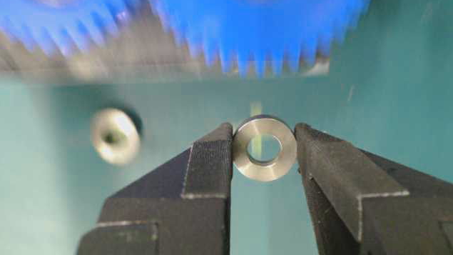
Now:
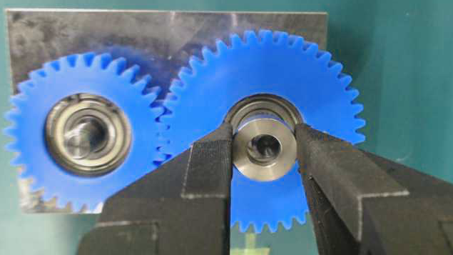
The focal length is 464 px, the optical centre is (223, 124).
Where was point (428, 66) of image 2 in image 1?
out of view
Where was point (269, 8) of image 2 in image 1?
out of view
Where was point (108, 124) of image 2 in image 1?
out of view
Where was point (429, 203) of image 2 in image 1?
on the gripper
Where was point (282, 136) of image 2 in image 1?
moved
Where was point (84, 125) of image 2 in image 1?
out of view
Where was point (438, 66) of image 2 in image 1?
out of view
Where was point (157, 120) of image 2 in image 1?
out of view
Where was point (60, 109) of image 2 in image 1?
out of view
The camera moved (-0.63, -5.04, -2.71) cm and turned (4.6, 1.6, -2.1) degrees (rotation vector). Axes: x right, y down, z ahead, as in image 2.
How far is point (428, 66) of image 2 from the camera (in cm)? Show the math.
Same point in image 1: out of view, so can't triangulate
Depth by eye ≈ 25.7 cm
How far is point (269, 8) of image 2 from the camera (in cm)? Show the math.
Same point in image 1: out of view, so can't triangulate
Depth by eye ≈ 24.6 cm
